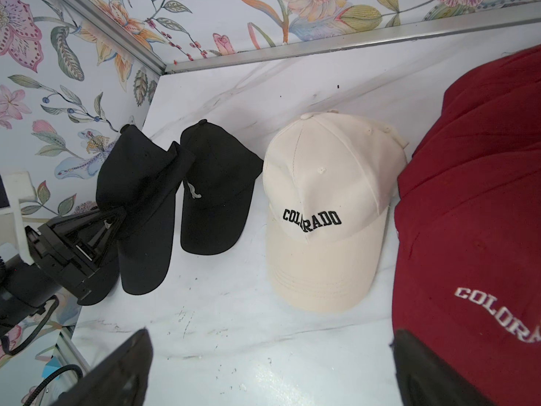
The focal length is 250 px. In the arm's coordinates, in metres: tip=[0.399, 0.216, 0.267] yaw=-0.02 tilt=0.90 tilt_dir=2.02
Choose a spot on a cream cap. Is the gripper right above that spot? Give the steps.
Cream cap: pixel (324, 193)
Where the gripper would land: (373, 310)
Gap right in the picture ≈ -0.025 m
Gap up in the picture ≈ 0.117 m
Picture right, in the arm's axes = (cos(yaw), sin(yaw)) = (cos(-0.02), sin(-0.02)) = (1.000, -0.020)
Picture up, in the arm's axes = (-sin(yaw), cos(yaw)) = (0.020, 1.000)
Move = gap right * picture right + gap up * picture up = -0.025 * (1.000, -0.020) + 0.117 * (0.020, 1.000) = (-0.023, 0.118) m
Target = tip + move = (0.399, 0.216) + (-0.023, 0.118) = (0.376, 0.334) m
Distance to move = sqrt((-0.023)^2 + 0.118^2) = 0.120 m
Lined up (within 0.02 m)? 0.120 >= 0.02, so no
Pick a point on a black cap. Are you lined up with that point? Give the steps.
Black cap: pixel (140, 177)
Where the gripper would land: (373, 310)
Gap right in the picture ≈ -0.232 m
Gap up in the picture ≈ 0.144 m
Picture right, in the arm's axes = (cos(yaw), sin(yaw)) = (cos(-0.02), sin(-0.02)) = (1.000, -0.020)
Picture up, in the arm's axes = (-sin(yaw), cos(yaw)) = (0.020, 1.000)
Move = gap right * picture right + gap up * picture up = -0.232 * (1.000, -0.020) + 0.144 * (0.020, 1.000) = (-0.229, 0.149) m
Target = tip + move = (0.399, 0.216) + (-0.229, 0.149) = (0.170, 0.365) m
Distance to move = sqrt((-0.229)^2 + 0.149^2) = 0.273 m
Lined up (within 0.02 m)? 0.273 >= 0.02, so no
